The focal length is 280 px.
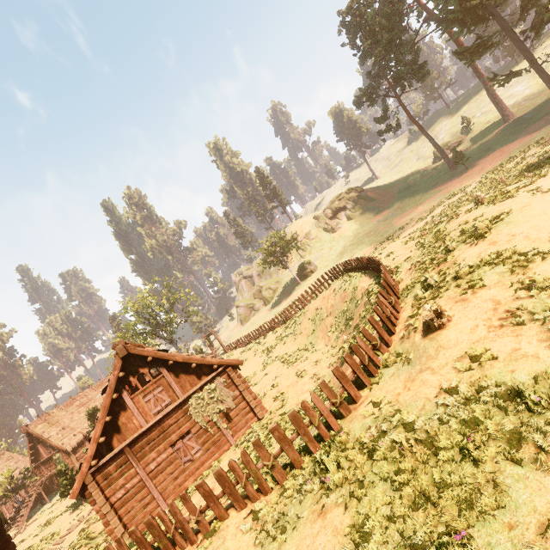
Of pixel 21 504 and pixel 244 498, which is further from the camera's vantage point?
pixel 21 504

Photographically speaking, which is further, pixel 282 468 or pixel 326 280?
pixel 326 280

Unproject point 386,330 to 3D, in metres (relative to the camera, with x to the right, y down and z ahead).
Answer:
(4.40, 2.19, 10.87)

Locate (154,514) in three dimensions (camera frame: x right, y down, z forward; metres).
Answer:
(-5.67, 11.25, 12.92)

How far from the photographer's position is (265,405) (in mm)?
17109

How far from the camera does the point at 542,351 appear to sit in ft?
18.0

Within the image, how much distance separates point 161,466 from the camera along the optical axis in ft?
44.3

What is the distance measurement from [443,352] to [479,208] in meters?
10.2

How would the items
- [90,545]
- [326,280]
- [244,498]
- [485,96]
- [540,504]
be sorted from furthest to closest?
[485,96] > [326,280] > [90,545] > [244,498] > [540,504]

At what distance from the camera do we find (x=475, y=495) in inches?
161

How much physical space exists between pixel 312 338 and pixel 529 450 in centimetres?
1895

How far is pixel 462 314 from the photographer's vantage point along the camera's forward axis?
781 cm

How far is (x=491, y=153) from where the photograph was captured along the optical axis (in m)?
36.4

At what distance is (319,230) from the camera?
2330 inches

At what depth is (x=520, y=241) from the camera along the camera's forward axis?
8680 millimetres

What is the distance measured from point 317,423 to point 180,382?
9.96m

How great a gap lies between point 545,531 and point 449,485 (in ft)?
3.85

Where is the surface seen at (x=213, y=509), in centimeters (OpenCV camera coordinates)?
(-166, 634, 745)

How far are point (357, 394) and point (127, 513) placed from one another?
494 inches

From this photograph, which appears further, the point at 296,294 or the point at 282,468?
the point at 296,294

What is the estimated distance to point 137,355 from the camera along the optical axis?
1477cm

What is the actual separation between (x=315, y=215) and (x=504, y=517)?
5988 cm

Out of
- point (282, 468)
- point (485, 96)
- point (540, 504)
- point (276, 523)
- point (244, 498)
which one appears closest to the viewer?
point (540, 504)
